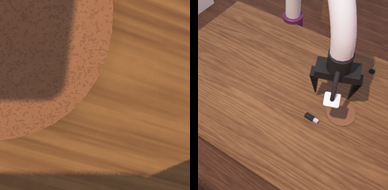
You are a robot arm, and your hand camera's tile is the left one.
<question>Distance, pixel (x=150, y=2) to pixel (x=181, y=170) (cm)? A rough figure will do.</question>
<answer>7 cm</answer>
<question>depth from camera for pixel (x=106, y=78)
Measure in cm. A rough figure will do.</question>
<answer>11 cm</answer>
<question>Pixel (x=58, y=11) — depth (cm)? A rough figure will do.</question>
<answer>9 cm</answer>
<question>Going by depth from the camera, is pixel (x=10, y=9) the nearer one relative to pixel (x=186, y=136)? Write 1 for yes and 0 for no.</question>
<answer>1</answer>
